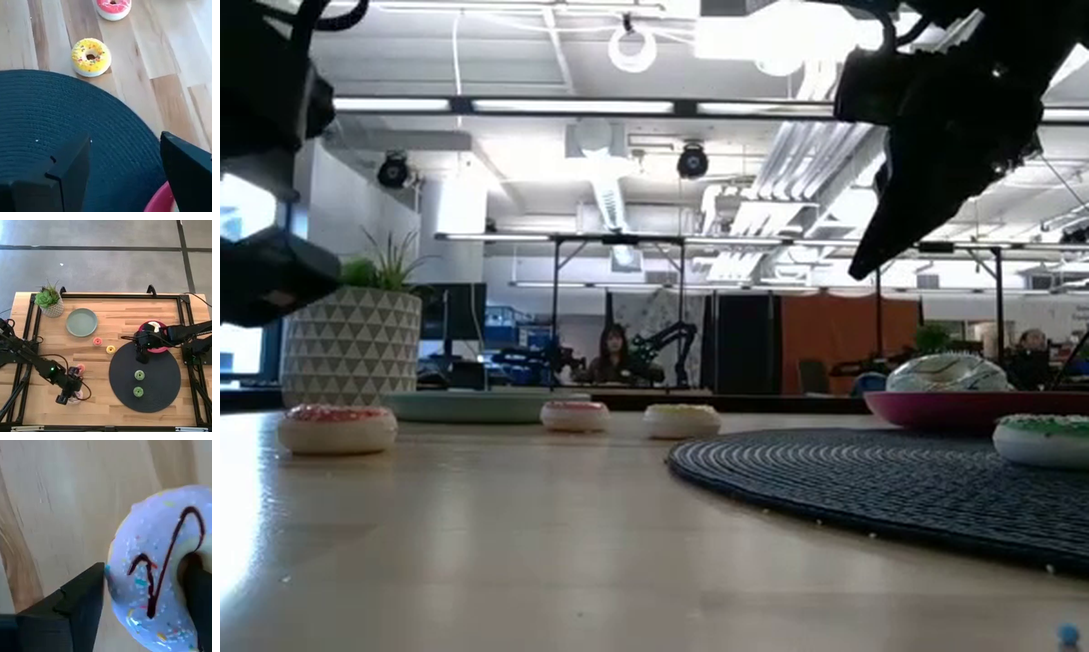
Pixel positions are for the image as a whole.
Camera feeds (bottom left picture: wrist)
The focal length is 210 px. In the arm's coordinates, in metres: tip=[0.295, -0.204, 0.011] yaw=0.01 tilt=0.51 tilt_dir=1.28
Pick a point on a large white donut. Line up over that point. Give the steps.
Large white donut: pixel (197, 543)
Where the gripper would land: (147, 574)
Gap right in the picture ≈ 0.020 m
Gap up in the picture ≈ 0.015 m
Picture right, in the arm's axes = (cos(yaw), sin(yaw)) = (cos(0.01), sin(0.01)) = (1.000, 0.010)
Picture up, in the arm's axes = (-sin(yaw), cos(yaw)) = (-0.010, 1.000)
Move = gap right × picture right + gap up × picture up = 0.020 × (1.000, 0.010) + 0.015 × (-0.010, 1.000) = (0.020, 0.015) m
Target = tip + move = (0.295, -0.204) + (0.020, 0.015) = (0.315, -0.189) m
Distance to move = √(0.020² + 0.015²) = 0.025 m
Already lined up (within 0.02 m)? 0.025 ≥ 0.02, so no
